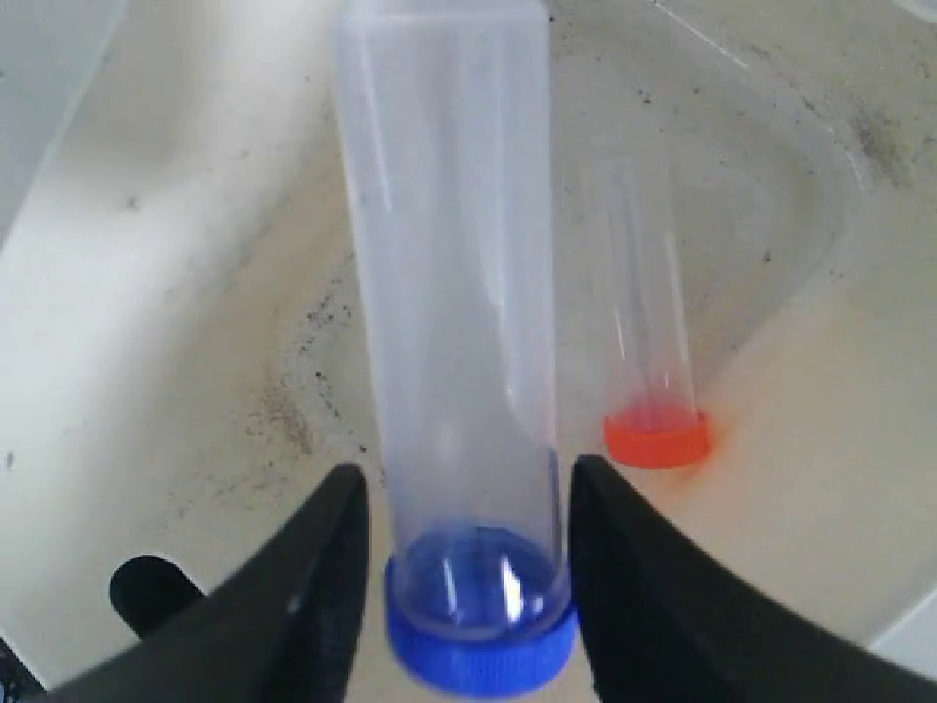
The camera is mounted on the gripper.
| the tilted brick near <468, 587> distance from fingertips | Can't see any tilted brick. |
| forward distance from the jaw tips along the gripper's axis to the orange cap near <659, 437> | 126 millimetres. |
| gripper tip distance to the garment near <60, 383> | Garment not found. |
